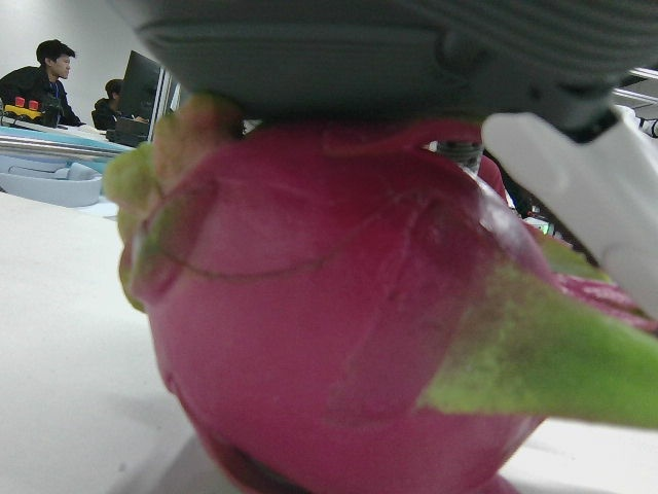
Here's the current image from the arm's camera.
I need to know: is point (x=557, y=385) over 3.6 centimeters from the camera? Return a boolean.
True

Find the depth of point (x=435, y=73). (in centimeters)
7.9 centimeters

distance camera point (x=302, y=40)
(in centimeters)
7.8 centimeters

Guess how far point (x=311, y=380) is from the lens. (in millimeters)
92 millimeters

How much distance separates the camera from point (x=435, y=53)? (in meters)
0.074 meters

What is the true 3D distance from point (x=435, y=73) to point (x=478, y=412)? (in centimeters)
6.0 centimeters

